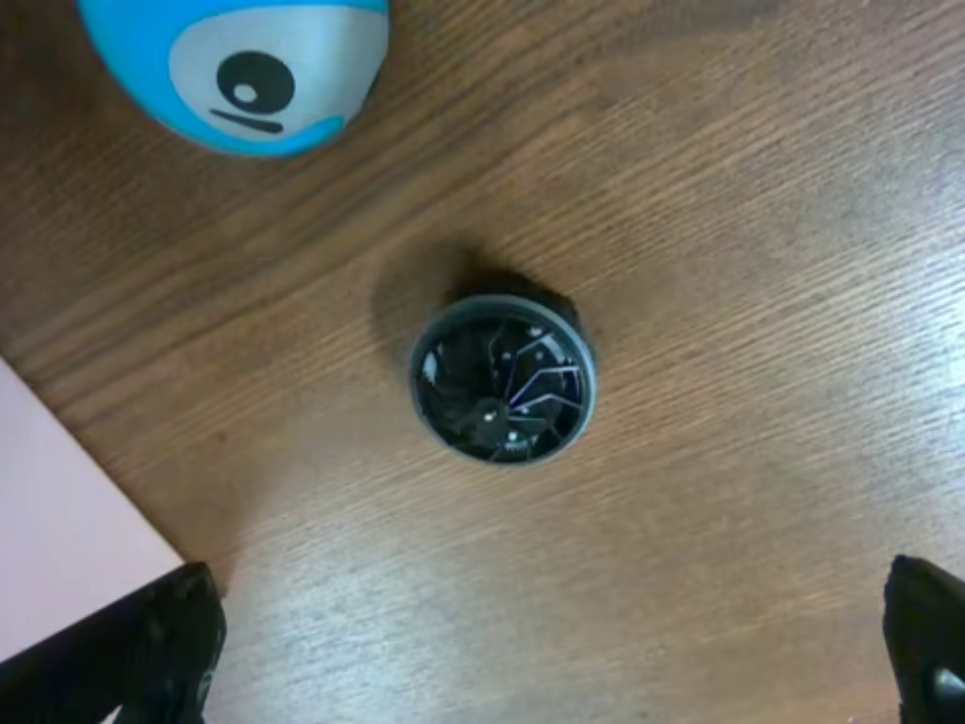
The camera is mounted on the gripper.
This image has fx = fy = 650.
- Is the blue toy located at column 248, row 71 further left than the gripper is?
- Yes
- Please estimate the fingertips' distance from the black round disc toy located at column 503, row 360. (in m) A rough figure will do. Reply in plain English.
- From the end effector fingertips to the black round disc toy located at column 503, row 360 it is 0.09 m.
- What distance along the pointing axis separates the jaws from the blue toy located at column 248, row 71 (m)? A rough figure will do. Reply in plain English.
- Along where the gripper points, the separation between its tips and the blue toy located at column 248, row 71 is 0.06 m.
